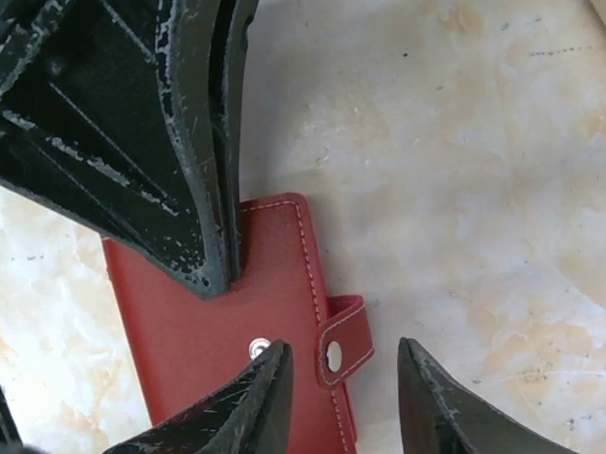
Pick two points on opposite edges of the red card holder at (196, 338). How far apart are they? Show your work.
True size ≈ 8.7 cm
Edge pixels: (141, 385), (366, 323)
Size in pixels = √((366 − 141)² + (385 − 323)²) = 233 px
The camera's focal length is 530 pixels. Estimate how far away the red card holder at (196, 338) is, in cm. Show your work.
Distance = focal length × true size / size in pixels = 530 × 8.7 / 233 = 19.8 cm
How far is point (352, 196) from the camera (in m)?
0.194
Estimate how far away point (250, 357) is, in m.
0.188
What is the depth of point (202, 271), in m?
0.161
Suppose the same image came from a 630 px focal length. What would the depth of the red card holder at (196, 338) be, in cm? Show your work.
Distance = focal length × true size / size in pixels = 630 × 8.7 / 233 = 23.5 cm
